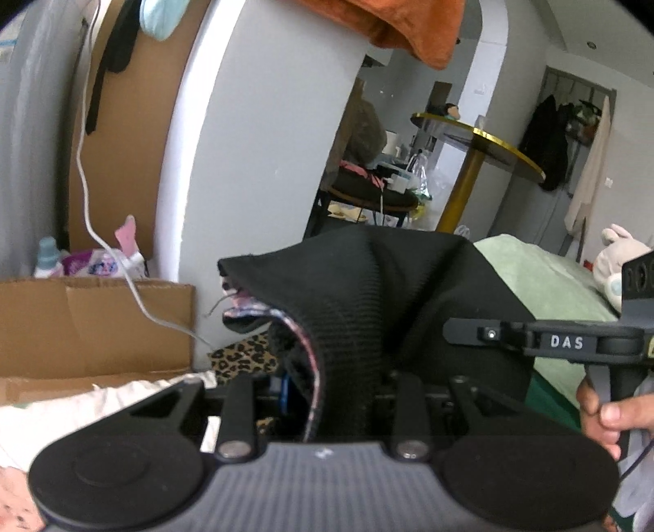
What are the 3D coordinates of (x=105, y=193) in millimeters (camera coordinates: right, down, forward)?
(-510, -221, 554)

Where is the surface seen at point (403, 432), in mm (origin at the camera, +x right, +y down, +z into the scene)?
(19, 35, 66)

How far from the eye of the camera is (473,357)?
182mm

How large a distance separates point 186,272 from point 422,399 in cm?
48.4

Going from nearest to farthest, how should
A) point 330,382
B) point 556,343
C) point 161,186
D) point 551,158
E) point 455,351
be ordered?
point 330,382
point 556,343
point 455,351
point 161,186
point 551,158

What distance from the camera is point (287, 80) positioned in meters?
0.394

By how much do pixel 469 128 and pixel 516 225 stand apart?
2.011m

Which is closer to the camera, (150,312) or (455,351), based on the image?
(455,351)

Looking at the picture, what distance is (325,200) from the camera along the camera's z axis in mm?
707

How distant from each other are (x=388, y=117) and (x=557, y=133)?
2.071m

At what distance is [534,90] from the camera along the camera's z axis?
1649 mm

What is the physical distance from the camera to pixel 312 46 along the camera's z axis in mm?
374

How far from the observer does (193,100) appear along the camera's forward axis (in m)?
0.408

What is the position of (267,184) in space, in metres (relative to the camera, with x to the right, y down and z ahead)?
(-0.093, -0.172, 0.480)

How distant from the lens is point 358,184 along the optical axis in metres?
0.747

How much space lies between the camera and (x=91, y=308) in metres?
0.404

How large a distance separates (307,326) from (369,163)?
3.593 ft

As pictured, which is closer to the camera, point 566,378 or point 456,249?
point 456,249

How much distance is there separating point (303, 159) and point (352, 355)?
0.457 m

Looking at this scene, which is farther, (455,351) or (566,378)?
(566,378)

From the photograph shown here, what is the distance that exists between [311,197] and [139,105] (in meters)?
0.451

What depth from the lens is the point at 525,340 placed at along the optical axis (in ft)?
0.493

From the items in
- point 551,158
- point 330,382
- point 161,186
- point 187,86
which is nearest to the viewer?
point 330,382
